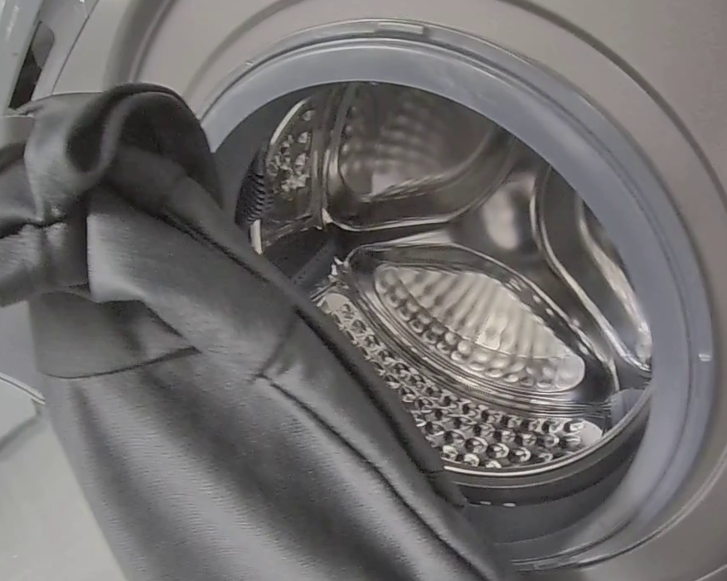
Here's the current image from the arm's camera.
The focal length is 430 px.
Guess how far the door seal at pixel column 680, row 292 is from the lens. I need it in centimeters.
Around 12.8 centimeters.
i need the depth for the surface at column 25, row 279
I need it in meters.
Depth: 0.105 meters.
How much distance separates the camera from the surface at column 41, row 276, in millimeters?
That's 107 millimeters.
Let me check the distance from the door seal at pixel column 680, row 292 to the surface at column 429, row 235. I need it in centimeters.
Estimated: 40.2 centimeters.
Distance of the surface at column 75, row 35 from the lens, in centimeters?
23.4 centimeters, roughly.
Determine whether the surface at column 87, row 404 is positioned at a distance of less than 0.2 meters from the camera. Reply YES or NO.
YES
